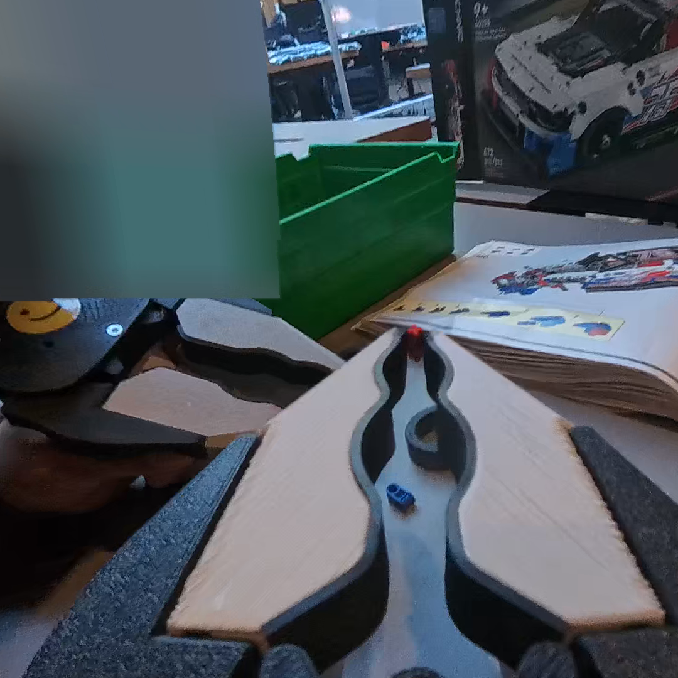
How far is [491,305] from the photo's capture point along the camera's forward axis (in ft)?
1.164

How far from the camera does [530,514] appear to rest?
0.073 metres

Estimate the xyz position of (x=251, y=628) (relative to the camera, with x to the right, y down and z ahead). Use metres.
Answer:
(-0.011, 0.036, 0.062)

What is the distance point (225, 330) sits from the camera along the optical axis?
0.764 feet

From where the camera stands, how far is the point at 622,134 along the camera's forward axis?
52.9cm

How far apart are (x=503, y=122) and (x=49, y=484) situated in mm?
631

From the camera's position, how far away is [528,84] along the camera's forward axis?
0.603 meters

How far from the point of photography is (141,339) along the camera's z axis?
235 mm

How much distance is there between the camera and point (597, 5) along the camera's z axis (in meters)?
0.505

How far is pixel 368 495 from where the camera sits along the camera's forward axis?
3.17 inches

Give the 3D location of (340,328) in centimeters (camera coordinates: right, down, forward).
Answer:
(0.4, -0.7, 43.3)

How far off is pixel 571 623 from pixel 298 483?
0.152 ft

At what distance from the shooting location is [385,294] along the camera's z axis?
18.35 inches

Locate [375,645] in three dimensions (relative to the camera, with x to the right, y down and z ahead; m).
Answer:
(0.015, 0.123, 0.191)
